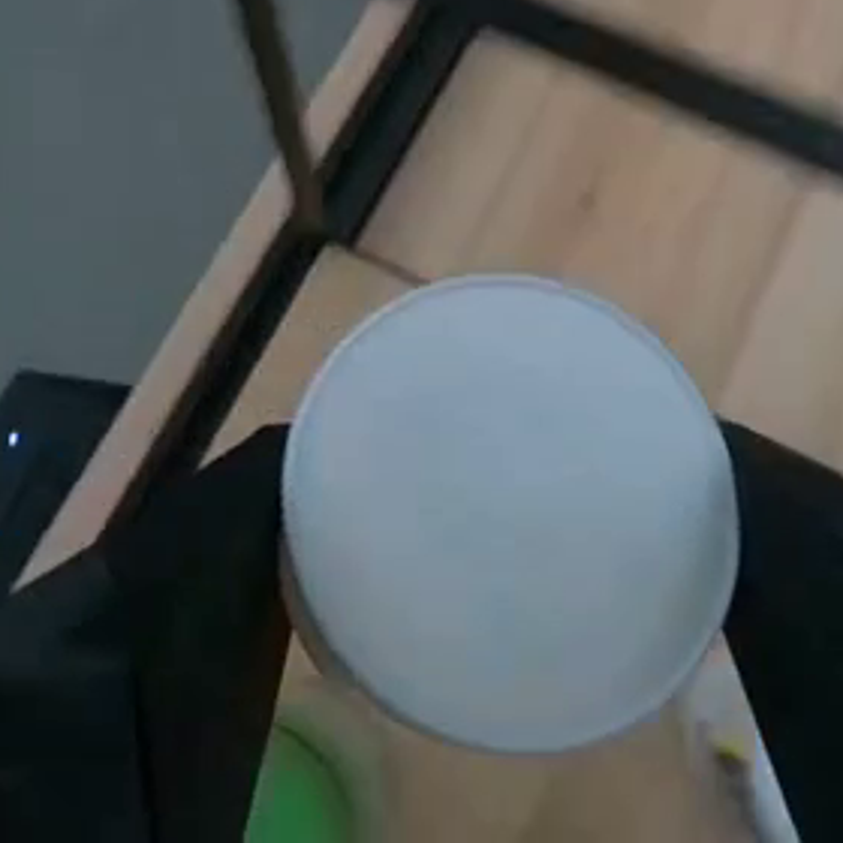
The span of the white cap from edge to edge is 4.3 cm.
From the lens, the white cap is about 9.1 cm away.
